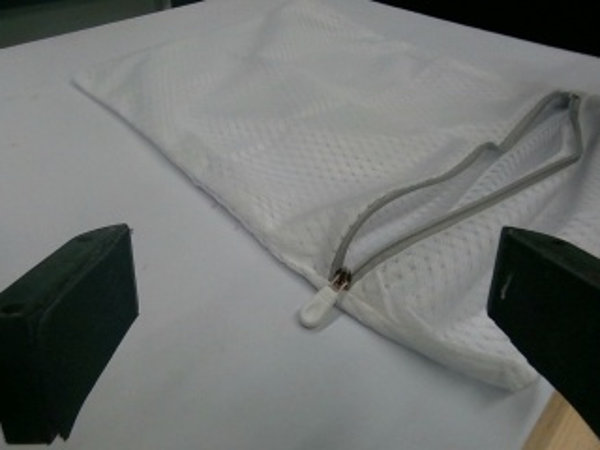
What depth does the camera see the point at (394, 308) at (centimeters)? Roughly is fine. Digits only.
Answer: 17
need distance the point at (407, 347) to the point at (85, 327)
Measure in centimeters. Roughly is fine. Digits only.
Answer: 13
Given the point at (85, 327) and the point at (272, 278), return the one closer to the camera.
Answer: point at (85, 327)
Who is nearer to the camera, the point at (285, 381) or the point at (231, 203)?
Answer: point at (285, 381)
nearer the camera? the point at (21, 25) or the point at (407, 347)
Answer: point at (407, 347)
